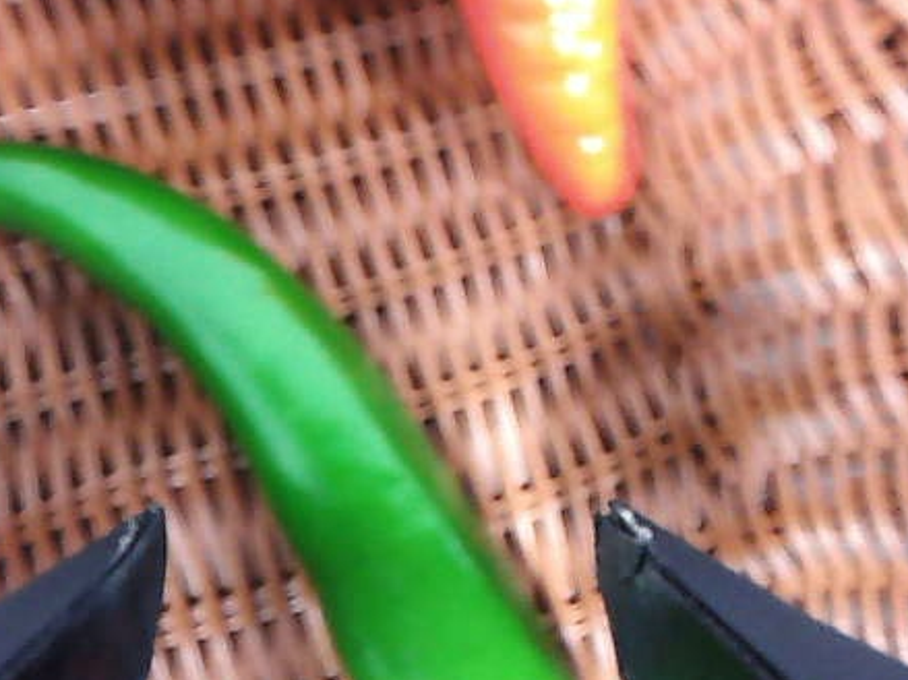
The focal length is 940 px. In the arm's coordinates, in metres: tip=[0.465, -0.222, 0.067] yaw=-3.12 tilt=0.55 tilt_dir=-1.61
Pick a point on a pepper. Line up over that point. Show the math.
Pepper: at (311, 459)
Spot straight below the gripper: (390, 569)
Gap right in the picture ≈ -0.012 m
Gap up in the picture ≈ 0.015 m
Picture right, in the arm's axes = (cos(yaw), sin(yaw)) = (cos(-3.12), sin(-3.12)) = (-1.000, -0.022)
Picture up, in the arm's axes = (-sin(yaw), cos(yaw)) = (0.022, -1.000)
Move = gap right × picture right + gap up × picture up = -0.012 × (-1.000, -0.022) + 0.015 × (0.022, -1.000) = (0.012, -0.015) m
Goal = tip + move = (0.465, -0.222) + (0.012, -0.015) = (0.477, -0.237) m
Length of the move = √(0.012² + (-0.015)²) = 0.019 m
Lined up before moving (within 0.02 m)? 0.019 < 0.02, so yes
